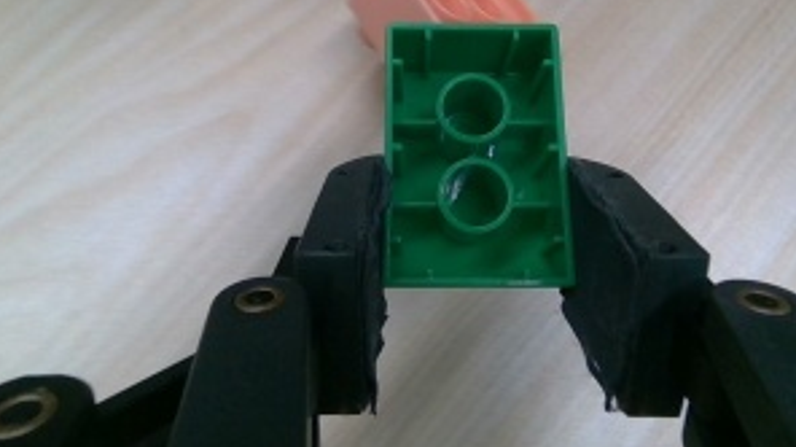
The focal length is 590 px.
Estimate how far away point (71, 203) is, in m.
0.154
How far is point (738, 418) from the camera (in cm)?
6.2
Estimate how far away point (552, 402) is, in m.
0.141
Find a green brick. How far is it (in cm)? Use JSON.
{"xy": [485, 119], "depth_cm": 12.0}
